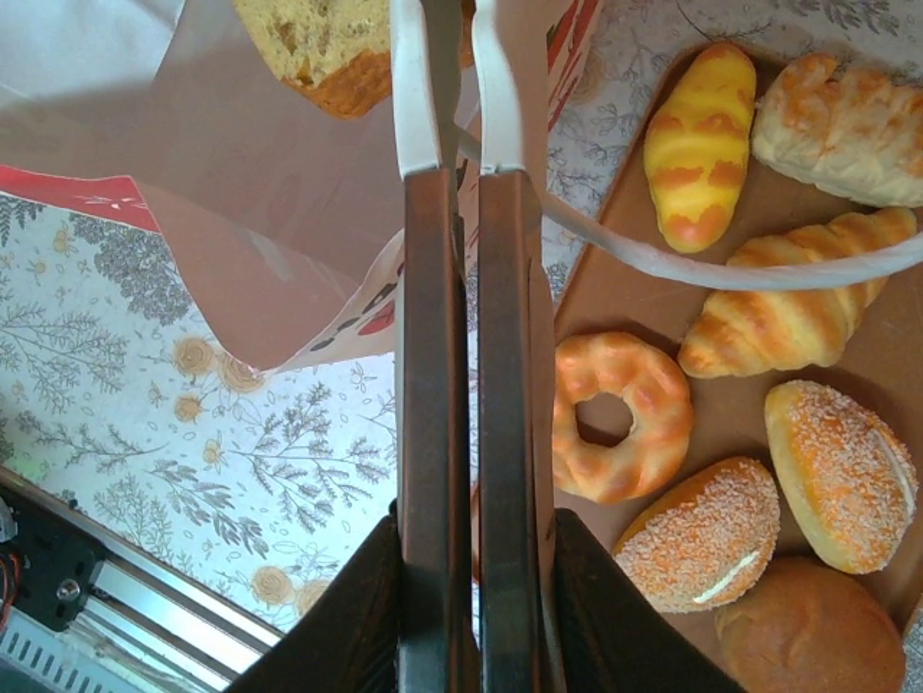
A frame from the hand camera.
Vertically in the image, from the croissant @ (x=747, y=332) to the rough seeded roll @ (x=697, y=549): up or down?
Down
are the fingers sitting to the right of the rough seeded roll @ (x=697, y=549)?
Nope
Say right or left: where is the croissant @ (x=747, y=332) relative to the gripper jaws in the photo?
Right
